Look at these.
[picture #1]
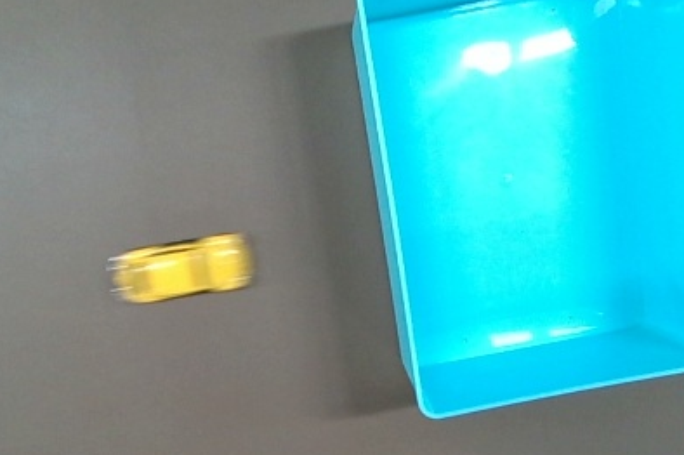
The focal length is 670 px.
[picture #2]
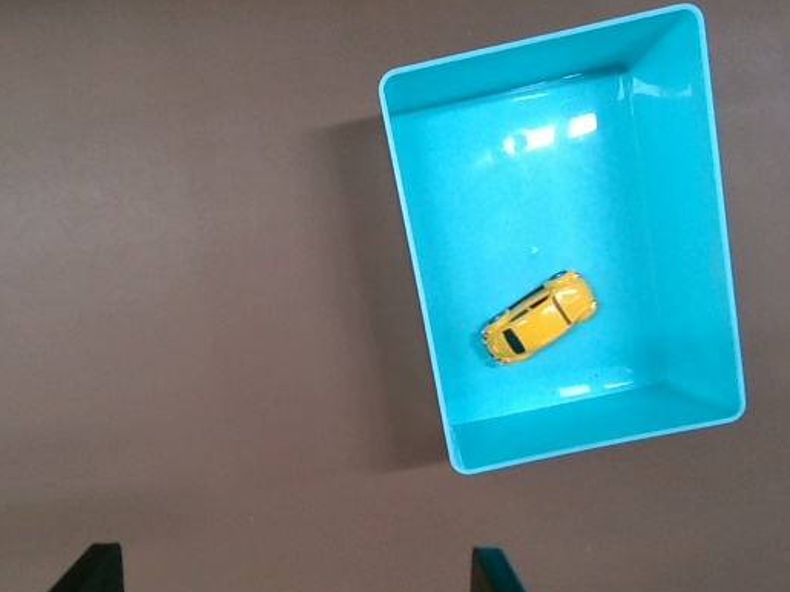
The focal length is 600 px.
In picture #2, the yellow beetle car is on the right.
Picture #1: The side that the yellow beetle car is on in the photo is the left.
